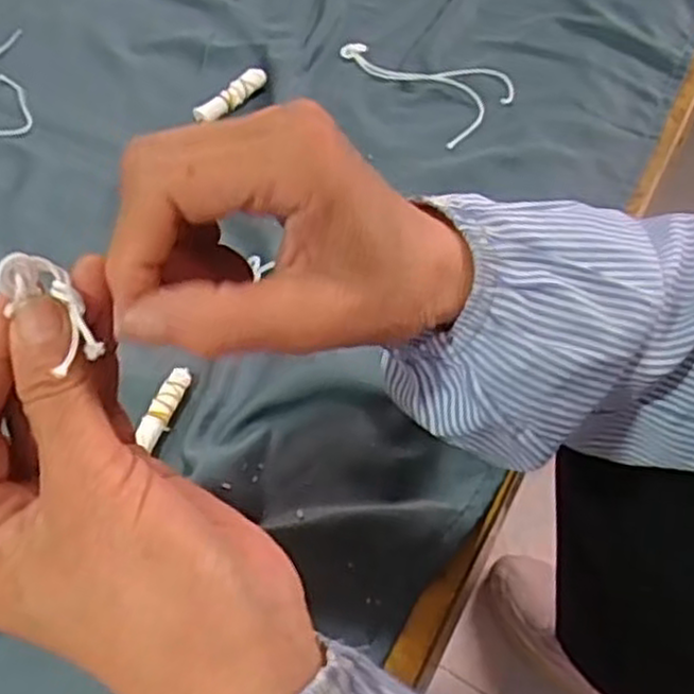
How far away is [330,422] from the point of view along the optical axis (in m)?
0.423

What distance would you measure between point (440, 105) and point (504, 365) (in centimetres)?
36.4

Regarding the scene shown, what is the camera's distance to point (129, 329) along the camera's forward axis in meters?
0.232

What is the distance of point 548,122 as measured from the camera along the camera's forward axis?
58.4cm

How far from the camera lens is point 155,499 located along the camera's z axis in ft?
0.716

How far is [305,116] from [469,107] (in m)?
0.382

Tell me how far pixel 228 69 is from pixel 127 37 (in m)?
0.106

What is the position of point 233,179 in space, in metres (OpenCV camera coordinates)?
(-0.033, -0.048, 0.228)

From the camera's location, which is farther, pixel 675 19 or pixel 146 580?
pixel 675 19

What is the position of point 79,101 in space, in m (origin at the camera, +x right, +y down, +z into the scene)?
(-0.212, -0.194, 0.620)

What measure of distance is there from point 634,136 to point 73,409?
50.3cm

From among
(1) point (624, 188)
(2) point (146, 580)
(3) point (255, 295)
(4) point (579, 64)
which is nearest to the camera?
(2) point (146, 580)

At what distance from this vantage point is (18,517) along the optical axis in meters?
0.227

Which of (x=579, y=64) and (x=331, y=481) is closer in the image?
(x=331, y=481)

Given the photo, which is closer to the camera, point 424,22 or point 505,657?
point 424,22

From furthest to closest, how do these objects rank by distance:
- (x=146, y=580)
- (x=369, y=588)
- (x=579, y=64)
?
(x=579, y=64)
(x=369, y=588)
(x=146, y=580)

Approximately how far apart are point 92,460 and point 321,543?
0.188 meters

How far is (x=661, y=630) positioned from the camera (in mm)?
651

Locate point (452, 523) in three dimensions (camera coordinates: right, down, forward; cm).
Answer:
(5.2, 8.7, 39.8)

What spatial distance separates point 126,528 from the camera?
0.209 metres

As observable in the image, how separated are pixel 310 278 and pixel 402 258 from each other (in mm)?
32

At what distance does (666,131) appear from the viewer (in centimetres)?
59.6

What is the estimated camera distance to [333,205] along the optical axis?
0.238 m
